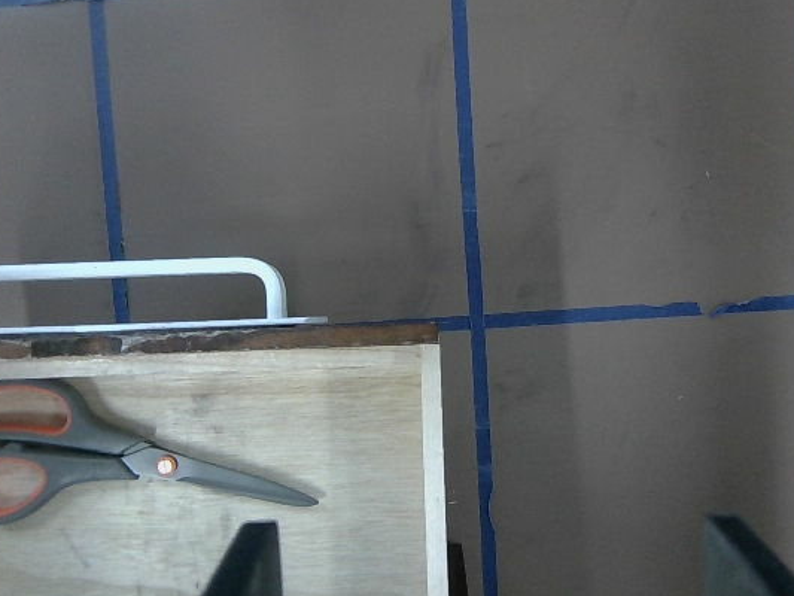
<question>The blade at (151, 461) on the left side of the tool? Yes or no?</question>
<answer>Yes.</answer>
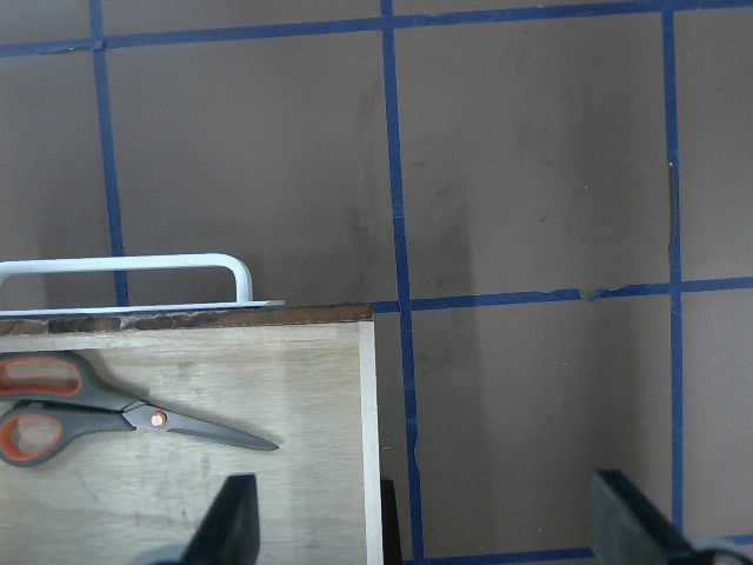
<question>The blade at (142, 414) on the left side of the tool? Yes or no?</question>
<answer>Yes.</answer>
